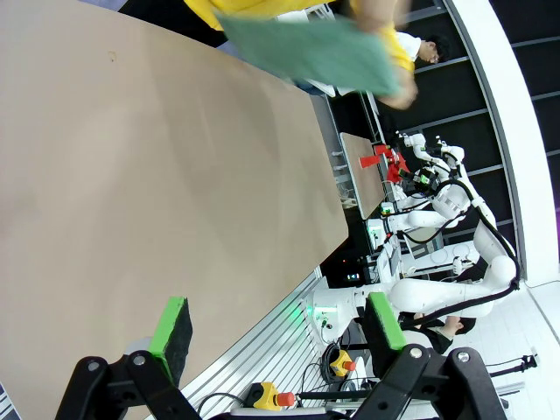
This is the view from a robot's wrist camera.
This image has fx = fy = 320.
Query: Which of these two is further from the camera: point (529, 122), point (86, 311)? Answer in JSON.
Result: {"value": "point (529, 122)"}
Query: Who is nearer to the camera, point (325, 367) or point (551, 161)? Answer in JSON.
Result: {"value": "point (325, 367)"}
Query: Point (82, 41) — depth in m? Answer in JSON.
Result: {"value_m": 0.343}
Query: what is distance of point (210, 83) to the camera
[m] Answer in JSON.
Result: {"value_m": 0.612}
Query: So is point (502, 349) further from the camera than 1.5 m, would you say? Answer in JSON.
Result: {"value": true}
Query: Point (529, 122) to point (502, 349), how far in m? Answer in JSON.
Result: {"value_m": 2.986}
